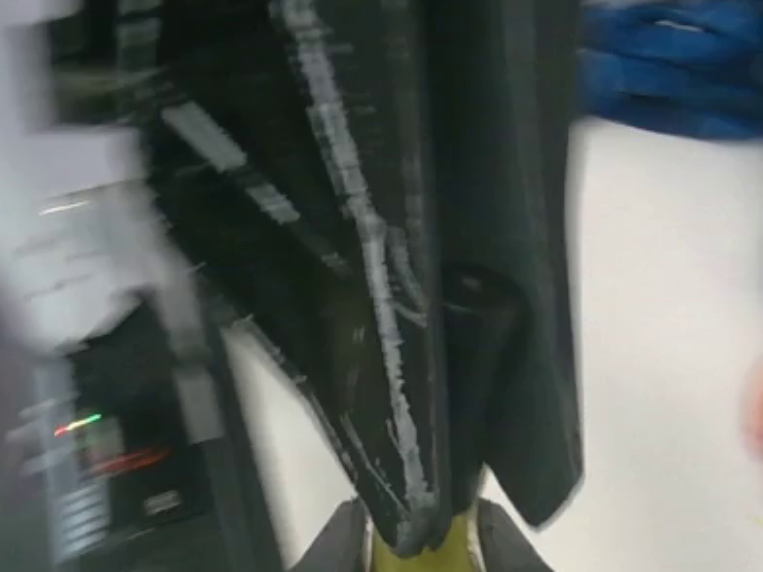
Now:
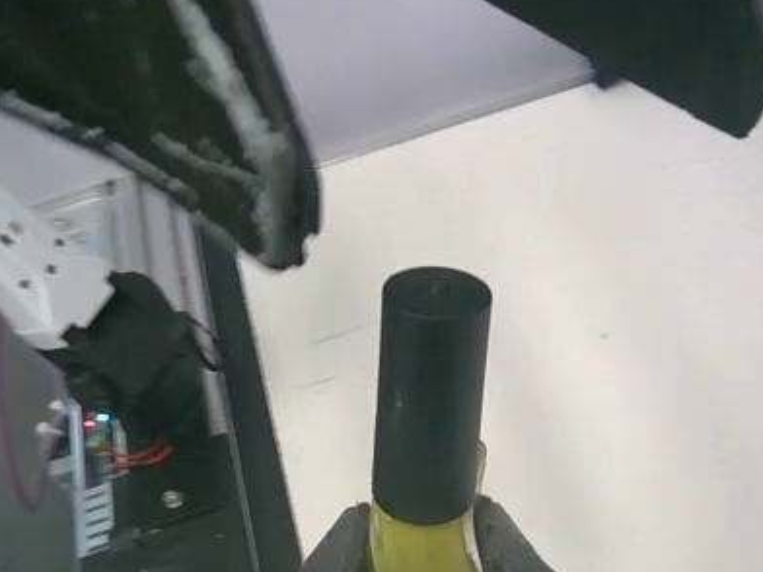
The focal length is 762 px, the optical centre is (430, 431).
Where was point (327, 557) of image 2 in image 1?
on the gripper
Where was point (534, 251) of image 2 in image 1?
hidden
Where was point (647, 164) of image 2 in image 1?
[598, 204]
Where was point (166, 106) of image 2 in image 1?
moved
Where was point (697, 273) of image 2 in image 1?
[648, 305]
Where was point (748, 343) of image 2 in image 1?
[695, 369]
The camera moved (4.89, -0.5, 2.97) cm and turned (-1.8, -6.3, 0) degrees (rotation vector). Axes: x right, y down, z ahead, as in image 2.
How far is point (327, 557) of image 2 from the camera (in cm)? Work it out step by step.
Same point in image 1: it moves with the camera, so can't triangulate
Depth ≈ 11.2 cm
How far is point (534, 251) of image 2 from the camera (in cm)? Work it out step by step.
Same point in image 1: hidden, so can't triangulate
Depth ≈ 65.7 cm
